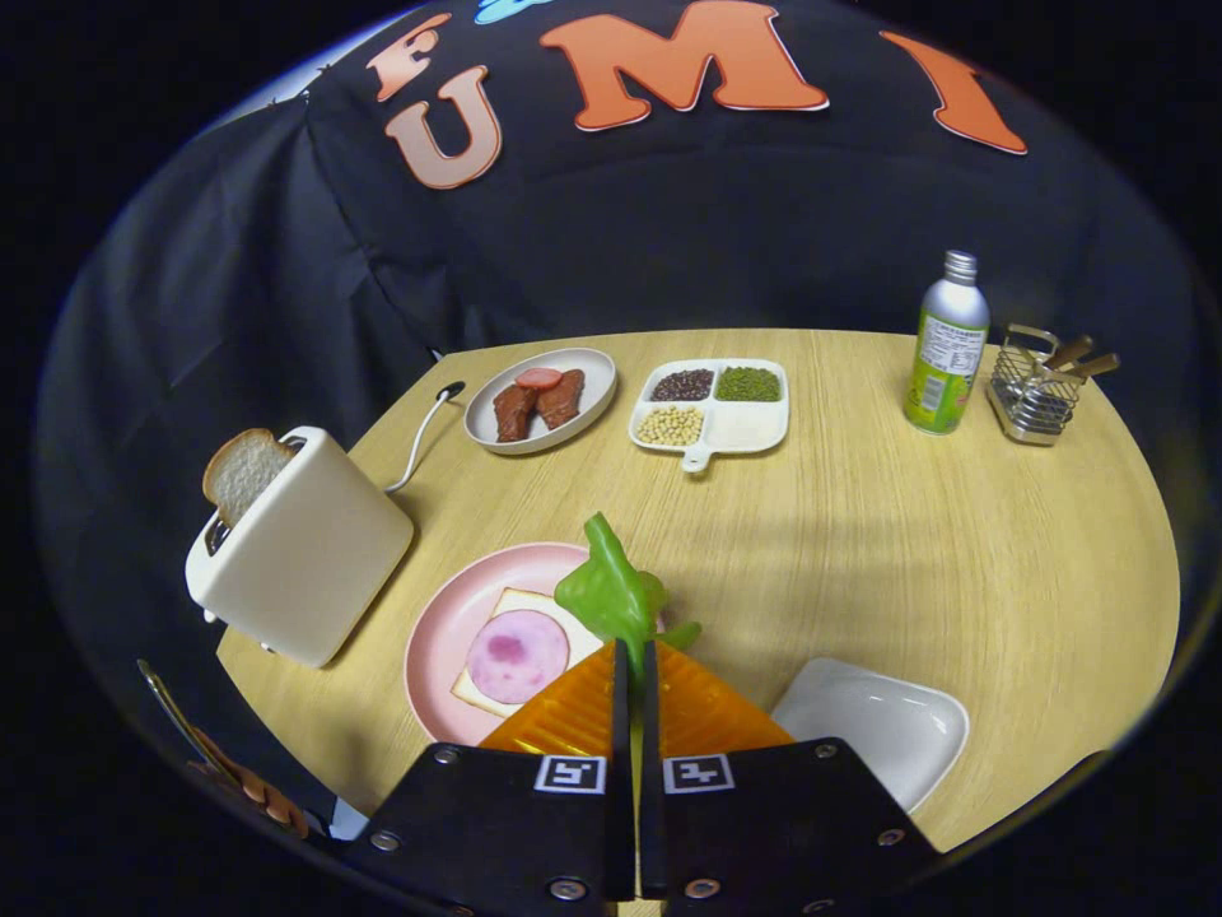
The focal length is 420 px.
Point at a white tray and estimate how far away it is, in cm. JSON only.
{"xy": [742, 428], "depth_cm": 38.3}
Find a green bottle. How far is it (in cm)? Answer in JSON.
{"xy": [951, 339], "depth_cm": 23.9}
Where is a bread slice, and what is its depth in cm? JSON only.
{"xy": [516, 600], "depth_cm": 28.5}
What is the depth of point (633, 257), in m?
0.604
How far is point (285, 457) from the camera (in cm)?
26.0
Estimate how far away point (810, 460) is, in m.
0.348
